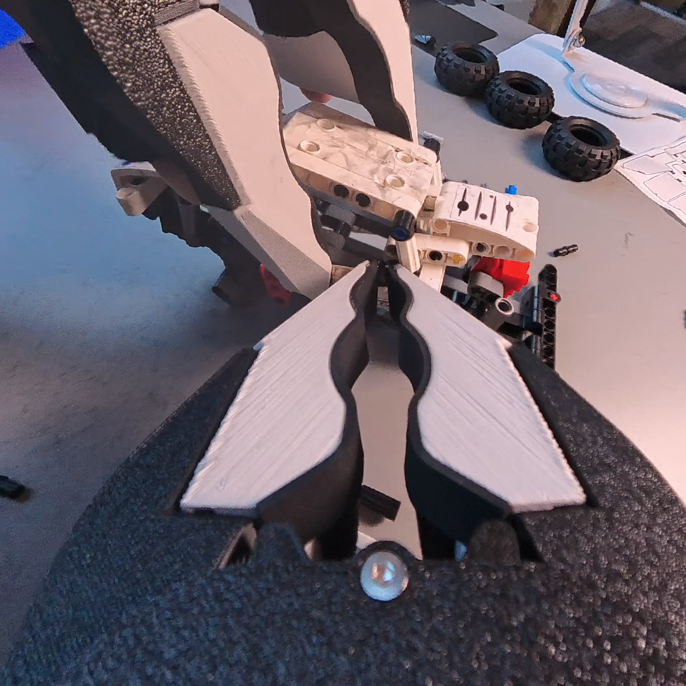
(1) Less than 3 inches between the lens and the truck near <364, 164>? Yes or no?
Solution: No.
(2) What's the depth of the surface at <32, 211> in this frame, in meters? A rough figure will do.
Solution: 0.23 meters.
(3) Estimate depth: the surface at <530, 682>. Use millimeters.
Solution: 45 millimeters.
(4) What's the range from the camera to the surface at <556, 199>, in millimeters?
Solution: 275 millimeters.
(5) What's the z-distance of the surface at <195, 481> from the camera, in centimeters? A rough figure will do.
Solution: 7 centimeters.
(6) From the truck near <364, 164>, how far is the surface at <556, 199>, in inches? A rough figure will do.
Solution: 8 inches.
